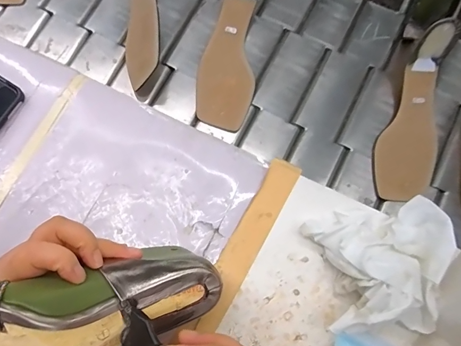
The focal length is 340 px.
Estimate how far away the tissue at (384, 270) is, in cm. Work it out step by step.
Edges: (300, 232), (454, 232)
Actual span ≈ 14.9 cm
Span in the image = 454 − 300 = 154 px
Depth = focal length × actual span / span in the image = 340 × 14.9 / 154 = 32.9 cm
